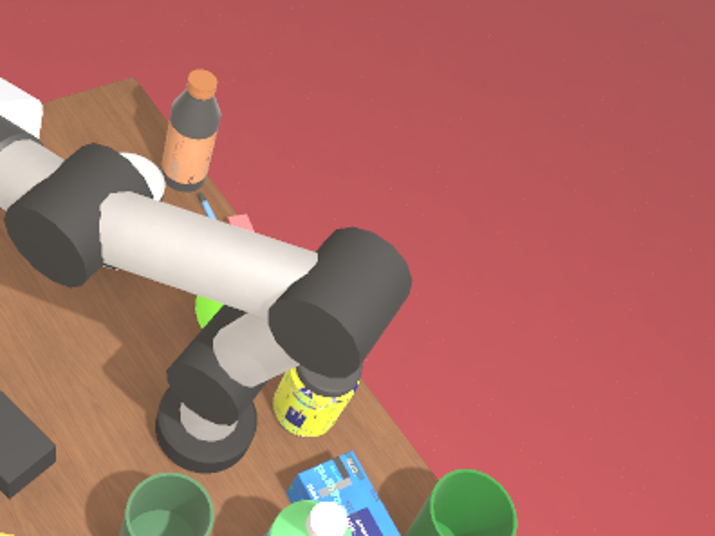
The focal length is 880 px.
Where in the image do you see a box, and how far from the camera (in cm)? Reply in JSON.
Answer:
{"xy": [356, 502], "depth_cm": 81.1}

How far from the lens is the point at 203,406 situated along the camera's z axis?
0.742 metres

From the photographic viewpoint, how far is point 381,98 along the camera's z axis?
2.156m

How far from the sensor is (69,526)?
0.771m

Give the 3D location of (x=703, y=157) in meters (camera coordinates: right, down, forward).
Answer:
(0.915, -0.290, 2.397)

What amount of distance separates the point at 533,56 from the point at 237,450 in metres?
1.858

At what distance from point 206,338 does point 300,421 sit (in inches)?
6.87

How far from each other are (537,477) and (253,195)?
2.656 ft

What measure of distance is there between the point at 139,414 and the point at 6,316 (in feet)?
0.548

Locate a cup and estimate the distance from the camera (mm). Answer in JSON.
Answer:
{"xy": [463, 522], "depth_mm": 858}

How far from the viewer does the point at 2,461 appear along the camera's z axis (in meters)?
0.747

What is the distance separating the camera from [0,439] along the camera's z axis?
757mm

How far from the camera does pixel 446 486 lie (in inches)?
32.21

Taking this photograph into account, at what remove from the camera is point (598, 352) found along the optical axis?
1906mm

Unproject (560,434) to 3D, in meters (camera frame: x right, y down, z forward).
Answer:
(0.404, 0.331, 1.757)

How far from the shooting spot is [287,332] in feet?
1.991
